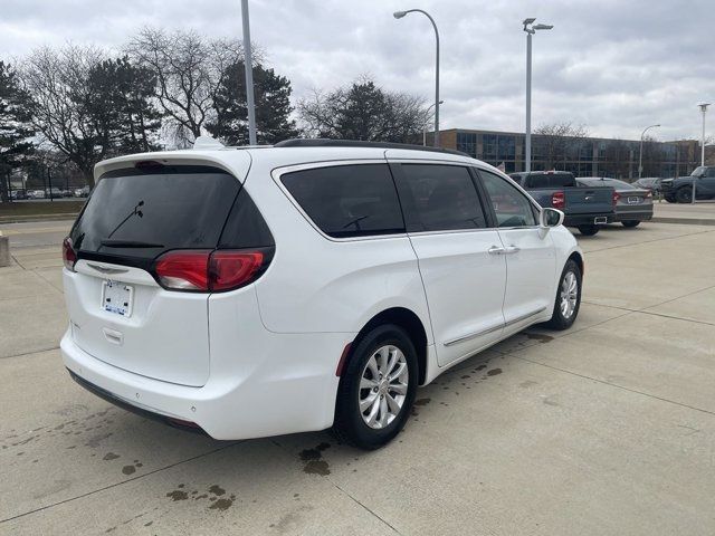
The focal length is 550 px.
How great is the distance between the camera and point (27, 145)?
4291 centimetres

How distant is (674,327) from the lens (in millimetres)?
5582

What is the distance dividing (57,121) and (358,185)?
43.4 metres

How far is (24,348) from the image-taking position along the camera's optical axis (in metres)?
5.31

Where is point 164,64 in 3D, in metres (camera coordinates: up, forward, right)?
(12.90, 34.97, -12.19)

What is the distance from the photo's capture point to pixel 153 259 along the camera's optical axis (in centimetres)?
267

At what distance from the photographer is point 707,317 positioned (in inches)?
233

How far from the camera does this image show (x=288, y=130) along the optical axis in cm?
4319

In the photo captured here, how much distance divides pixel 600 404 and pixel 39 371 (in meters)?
4.45

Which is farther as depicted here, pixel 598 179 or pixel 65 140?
pixel 65 140

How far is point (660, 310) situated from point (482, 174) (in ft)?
10.9

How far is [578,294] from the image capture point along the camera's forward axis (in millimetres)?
5738

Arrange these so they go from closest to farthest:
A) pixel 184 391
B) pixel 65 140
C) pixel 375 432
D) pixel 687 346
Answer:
pixel 184 391, pixel 375 432, pixel 687 346, pixel 65 140

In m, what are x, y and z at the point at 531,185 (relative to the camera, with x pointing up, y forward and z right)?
(2.06, 13.88, 4.36)

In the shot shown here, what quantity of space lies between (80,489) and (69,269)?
4.19 ft

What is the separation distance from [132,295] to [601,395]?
10.4 ft

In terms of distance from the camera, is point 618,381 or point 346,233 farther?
point 618,381

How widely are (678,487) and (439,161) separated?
2.42m

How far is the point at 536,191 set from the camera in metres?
13.3

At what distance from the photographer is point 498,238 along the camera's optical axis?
167 inches

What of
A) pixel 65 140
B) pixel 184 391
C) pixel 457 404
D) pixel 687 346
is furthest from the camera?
pixel 65 140

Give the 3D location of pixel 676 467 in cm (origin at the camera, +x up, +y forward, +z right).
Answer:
(-107, 297, 172)

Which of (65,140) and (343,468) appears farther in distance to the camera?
(65,140)
